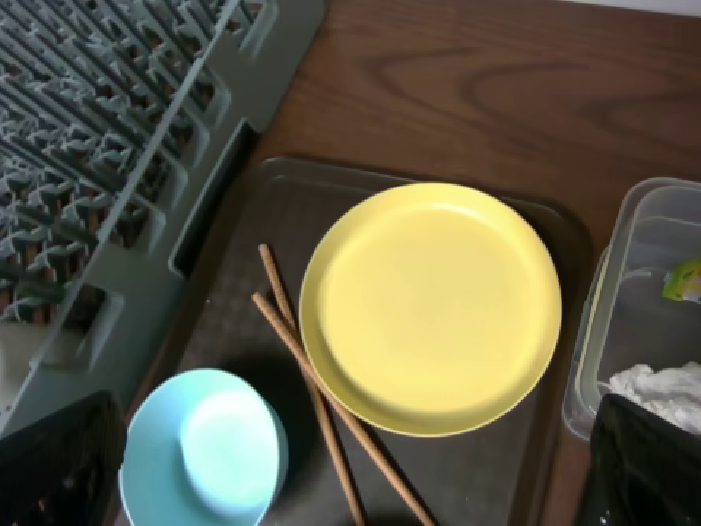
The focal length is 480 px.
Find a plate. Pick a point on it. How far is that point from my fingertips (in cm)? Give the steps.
Where the fingertips would meet: at (351, 435), depth ≈ 9.5 cm
Plate: at (433, 287), depth ≈ 35.8 cm
Ahead = object depth − fingertip depth = 35.8 − 9.5 = 26.3 cm
Right of the fingertips ≈ 6.1 cm
Down from the fingertips ≈ -1.5 cm
Total distance = √(ahead² + right² + down²) = √(26.3² + 6.1² + (-1.5)²) = 27.0 cm
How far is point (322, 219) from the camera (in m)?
0.404
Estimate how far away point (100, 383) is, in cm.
36.3
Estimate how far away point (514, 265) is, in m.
0.347
